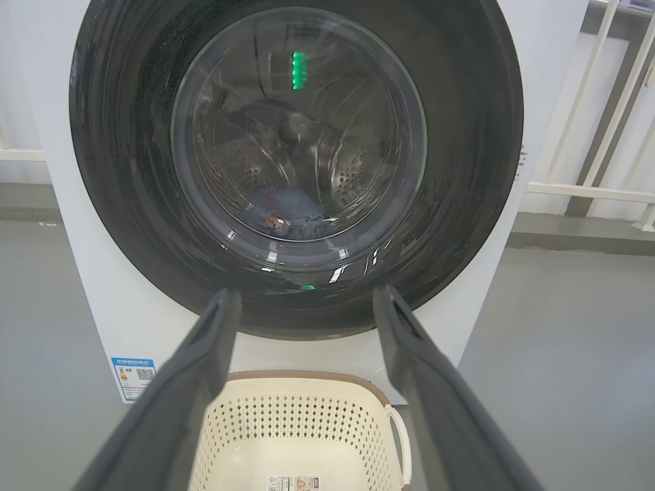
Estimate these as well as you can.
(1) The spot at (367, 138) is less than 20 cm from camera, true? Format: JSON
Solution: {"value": false}
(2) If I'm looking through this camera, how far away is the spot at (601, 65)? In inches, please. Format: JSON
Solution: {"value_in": 44.0}
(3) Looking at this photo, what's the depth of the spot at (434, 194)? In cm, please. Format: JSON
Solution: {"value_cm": 38.6}
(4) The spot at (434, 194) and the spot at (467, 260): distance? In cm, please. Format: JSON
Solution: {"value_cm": 9.4}
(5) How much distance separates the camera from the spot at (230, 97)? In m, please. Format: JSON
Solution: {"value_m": 0.366}
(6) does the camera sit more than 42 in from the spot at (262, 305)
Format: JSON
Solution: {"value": false}
